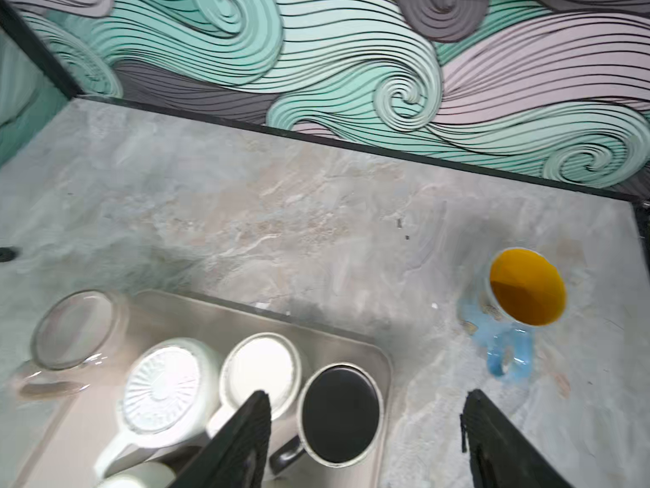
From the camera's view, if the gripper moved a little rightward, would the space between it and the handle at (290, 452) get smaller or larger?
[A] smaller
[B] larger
B

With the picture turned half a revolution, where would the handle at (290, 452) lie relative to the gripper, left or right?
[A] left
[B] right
B

